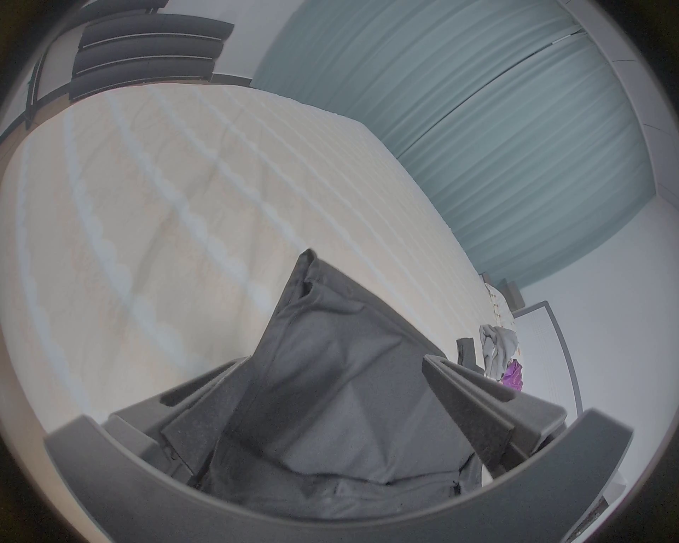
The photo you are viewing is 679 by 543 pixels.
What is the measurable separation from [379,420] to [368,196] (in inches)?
16.17

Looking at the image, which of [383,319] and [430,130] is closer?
[383,319]

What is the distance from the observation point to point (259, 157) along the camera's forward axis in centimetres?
23.1

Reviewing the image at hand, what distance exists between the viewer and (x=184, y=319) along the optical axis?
4.19 inches

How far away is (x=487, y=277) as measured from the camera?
145.0cm

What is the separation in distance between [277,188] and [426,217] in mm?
697

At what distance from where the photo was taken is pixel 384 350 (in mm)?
211

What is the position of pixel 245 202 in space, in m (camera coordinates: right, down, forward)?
(-0.103, -0.077, 0.184)

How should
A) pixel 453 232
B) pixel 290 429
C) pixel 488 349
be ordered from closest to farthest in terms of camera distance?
1. pixel 290 429
2. pixel 488 349
3. pixel 453 232

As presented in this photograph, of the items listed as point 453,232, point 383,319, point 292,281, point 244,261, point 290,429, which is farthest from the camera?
point 453,232

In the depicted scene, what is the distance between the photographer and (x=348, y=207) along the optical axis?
32.0cm

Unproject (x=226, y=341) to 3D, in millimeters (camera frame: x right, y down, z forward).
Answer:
(-84, 53, 121)

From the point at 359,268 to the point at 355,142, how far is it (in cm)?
59.3

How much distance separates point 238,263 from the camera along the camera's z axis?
0.15m

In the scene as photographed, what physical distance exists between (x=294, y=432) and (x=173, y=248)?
0.571 ft

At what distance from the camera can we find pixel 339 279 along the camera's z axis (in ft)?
0.69

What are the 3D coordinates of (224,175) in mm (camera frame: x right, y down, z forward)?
(-133, -112, 179)

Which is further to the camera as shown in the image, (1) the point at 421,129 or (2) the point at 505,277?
(2) the point at 505,277

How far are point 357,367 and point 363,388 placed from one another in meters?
0.02

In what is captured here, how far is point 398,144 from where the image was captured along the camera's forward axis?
1171mm

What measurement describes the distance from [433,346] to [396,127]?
4.816 ft

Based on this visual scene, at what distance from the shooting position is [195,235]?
135 millimetres

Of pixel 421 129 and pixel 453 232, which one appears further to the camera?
pixel 453 232
